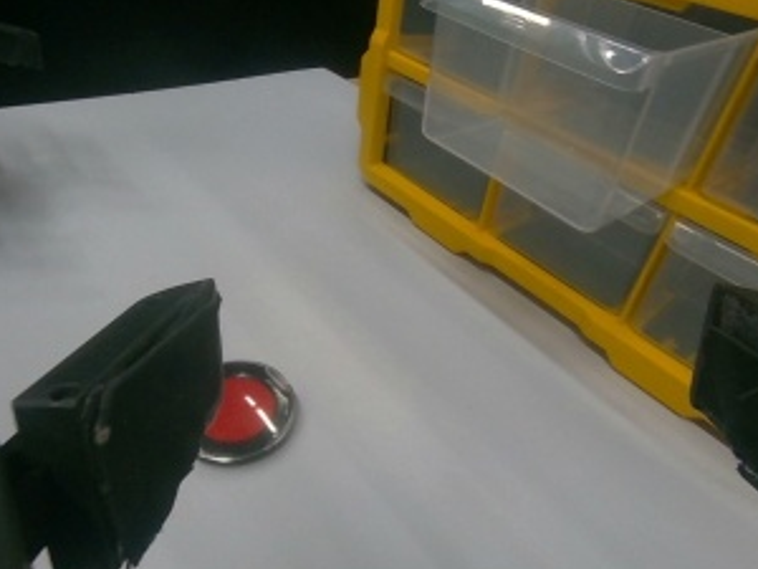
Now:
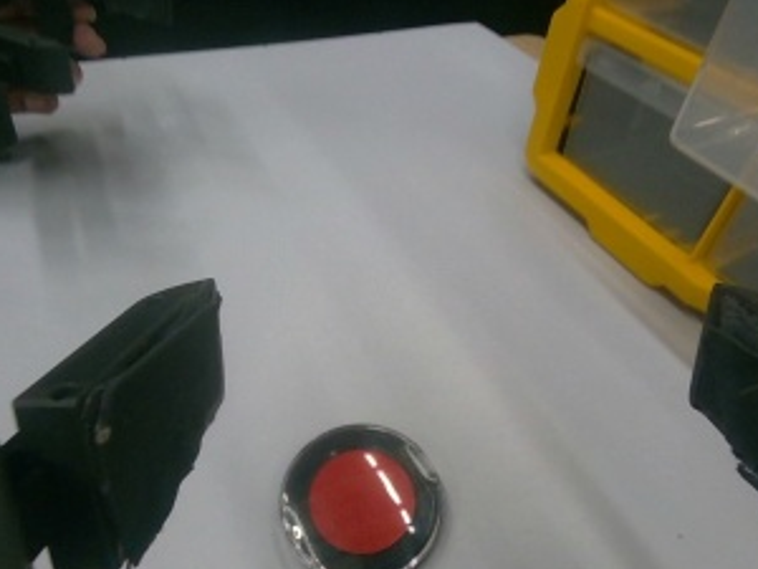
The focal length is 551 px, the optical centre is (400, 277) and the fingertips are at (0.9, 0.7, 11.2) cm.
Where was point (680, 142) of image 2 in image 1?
[432, 137]
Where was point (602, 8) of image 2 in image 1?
[394, 51]
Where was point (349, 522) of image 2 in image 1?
[224, 422]
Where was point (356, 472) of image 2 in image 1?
[228, 391]
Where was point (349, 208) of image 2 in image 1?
[215, 218]
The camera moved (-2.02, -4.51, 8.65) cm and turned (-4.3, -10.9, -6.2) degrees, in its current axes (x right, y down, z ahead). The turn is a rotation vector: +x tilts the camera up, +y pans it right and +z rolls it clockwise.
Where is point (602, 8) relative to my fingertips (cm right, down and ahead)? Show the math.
Same point in image 1: (394, 51)
Lens distortion: small
Without the rotation = (394, 51) rotated by (4.3, 10.9, 6.2) degrees = (530, 2)
Shift in x = 530 - 602 = -72 px
Pixels from centre = 530 - 400 = 130 px
Depth = (focal length × move right - pixels from centre × move ahead) / shift = (551 × (-2.02) - 130 × 8.65) / (-72) = (-1113.02 - 1124.5) / (-72) = -2237.52 / (-72) = 31.1 cm
Right of the camera = (x - centre x) × depth / focal length = (602 - 400) × 31.1 / 551 = 11.4 cm
Down from the camera = (y - centre y) × depth / focal length = (8 - 277) × 31.1 / 551 = -15.2 cm
From the fingertips = (right, down, depth) - fingertips = (11.4, -15.2, 31.1) - (0.9, 0.7, 11.2) = (10.5, -15.9, 19.9) cm
Between the fingers? no
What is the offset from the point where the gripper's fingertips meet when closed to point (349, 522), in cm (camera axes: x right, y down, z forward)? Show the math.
Same point in image 1: (224, 422)
Lens distortion: small
Without the rotation = (224, 422) rotated by (4.3, 10.9, 6.2) degrees = (324, 360)
Shift in y = 360 - 522 = -162 px
Pixels from centre = 360 - 277 = 83 px
Depth = (focal length × move down - pixels from centre × move ahead) / shift = (551 × (-4.51) - 83 × 8.65) / (-162) = (-2485.01 - 717.95) / (-162) = -3202.96 / (-162) = 19.8 cm
Right of the camera = (x - centre x) × depth / focal length = (349 - 400) × 19.8 / 551 = -1.8 cm
Down from the camera = (y - centre y) × depth / focal length = (522 - 277) × 19.8 / 551 = 8.8 cm
From the fingertips = (right, down, depth) - fingertips = (-1.8, 8.8, 19.8) - (0.9, 0.7, 11.2) = (-2.7, 8.1, 8.6) cm
Between the fingers? no
